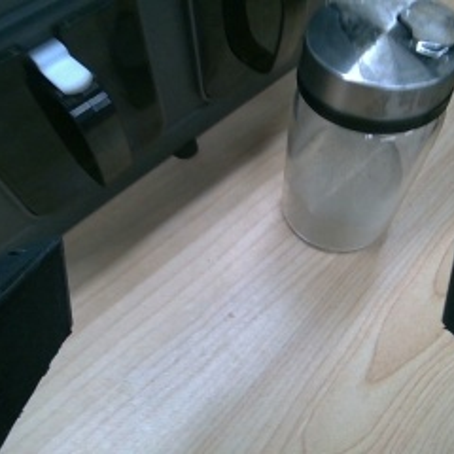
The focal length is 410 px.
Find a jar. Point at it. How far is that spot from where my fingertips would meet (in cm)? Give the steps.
Where the fingertips would meet: pixel (246, 254), depth: about 11.4 cm
Jar: pixel (364, 142), depth: about 15.2 cm
Ahead = object depth - fingertip depth = 15.2 - 11.4 = 3.8 cm
Right of the fingertips: about 4.7 cm
Down from the fingertips: about -3.9 cm
Straight-line distance = sqrt(ahead^2 + right^2 + down^2) = sqrt(3.8^2 + 4.7^2 + (-3.9)^2) = 7.2 cm
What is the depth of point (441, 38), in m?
0.139
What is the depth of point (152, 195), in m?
0.248
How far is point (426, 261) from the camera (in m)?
0.214
